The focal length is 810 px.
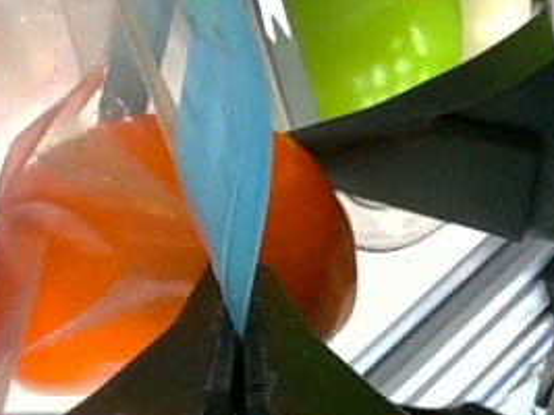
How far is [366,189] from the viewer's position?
198 millimetres

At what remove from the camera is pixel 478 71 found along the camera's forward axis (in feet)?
0.515

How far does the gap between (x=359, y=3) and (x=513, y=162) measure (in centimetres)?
12.5

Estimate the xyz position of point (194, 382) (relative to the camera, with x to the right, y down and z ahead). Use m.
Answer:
(-0.009, 0.019, 0.090)

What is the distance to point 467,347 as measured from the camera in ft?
1.569

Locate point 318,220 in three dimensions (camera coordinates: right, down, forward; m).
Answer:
(0.009, 0.003, 0.174)

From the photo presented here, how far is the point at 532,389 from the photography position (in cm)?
52.7

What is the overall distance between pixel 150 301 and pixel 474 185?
0.073m

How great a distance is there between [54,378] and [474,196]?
9.6 centimetres

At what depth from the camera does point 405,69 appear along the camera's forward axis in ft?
0.905

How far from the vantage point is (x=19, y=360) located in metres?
0.155

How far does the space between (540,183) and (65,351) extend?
9.9 cm

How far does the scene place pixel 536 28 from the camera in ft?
0.486

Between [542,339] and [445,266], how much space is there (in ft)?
0.379

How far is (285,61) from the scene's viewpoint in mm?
236

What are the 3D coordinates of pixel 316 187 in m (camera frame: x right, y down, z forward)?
(0.009, -0.004, 0.178)

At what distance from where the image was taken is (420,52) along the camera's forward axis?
27.7cm
